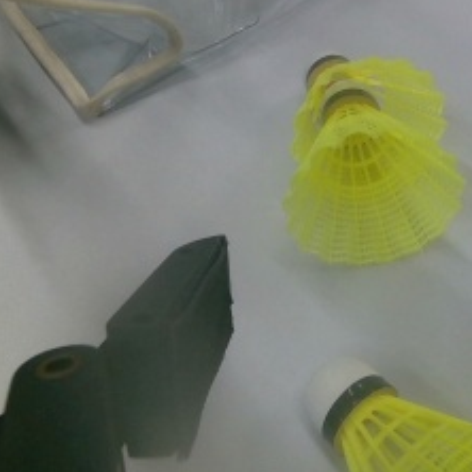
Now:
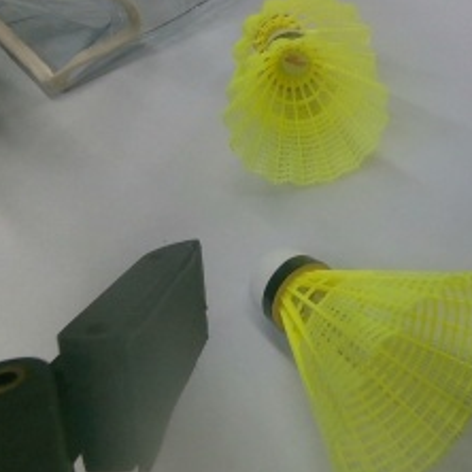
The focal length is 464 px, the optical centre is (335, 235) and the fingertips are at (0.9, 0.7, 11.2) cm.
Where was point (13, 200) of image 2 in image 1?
[46, 244]
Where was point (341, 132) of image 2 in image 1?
[402, 207]
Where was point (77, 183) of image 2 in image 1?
[114, 231]
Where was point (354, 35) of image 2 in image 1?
[426, 100]
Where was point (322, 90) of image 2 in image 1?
[383, 154]
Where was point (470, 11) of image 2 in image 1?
out of view
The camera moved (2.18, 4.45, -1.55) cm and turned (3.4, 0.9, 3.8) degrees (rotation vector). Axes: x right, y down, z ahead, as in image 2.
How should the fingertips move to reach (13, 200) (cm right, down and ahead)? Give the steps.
In image 1: (46, 244)
Lens distortion: small
With the camera's turn undone = (46, 244) rotated by (-3.4, -0.9, -3.8) degrees = (37, 292)
Shift in y = 292 − 200 = 92 px
Pixels from centre = 292 − 235 = 57 px
Depth = (focal length × move down − pixels from centre × move ahead) / shift = (464 × 4.45 − 57 × (-1.55)) / 92 = (2064.8 − (-88.35)) / 92 = 2153.15 / 92 = 23.4 cm
Right of the camera ≈ -16.4 cm
Down from the camera ≈ -1.7 cm
Offset = (right, down, depth) − fingertips = (-16.4, -1.7, 23.4) − (0.9, 0.7, 11.2) = (-17.3, -2.4, 12.2) cm
Is that point where the fingertips would close? no
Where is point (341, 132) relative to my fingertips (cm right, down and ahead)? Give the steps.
In image 1: (402, 207)
Lens distortion: small
With the camera's turn undone = (402, 207) rotated by (-3.4, -0.9, -3.8) degrees = (393, 230)
Shift in y = 230 − 132 = 98 px
Pixels from centre = 230 − 235 = -5 px
Depth = (focal length × move down − pixels from centre × move ahead) / shift = (464 × 4.45 − (-5) × (-1.55)) / 98 = (2064.8 − 7.75) / 98 = 2057.05 / 98 = 21.0 cm
Right of the camera = (x − centre x) × depth / focal length = (341 − 335) × 21.0 / 464 = 0.3 cm
Down from the camera = (y − centre y) × depth / focal length = (132 − 235) × 21.0 / 464 = -4.7 cm
Offset = (right, down, depth) − fingertips = (0.3, -4.7, 21.0) − (0.9, 0.7, 11.2) = (-0.6, -5.4, 9.8) cm
Is that point where the fingertips would close? no
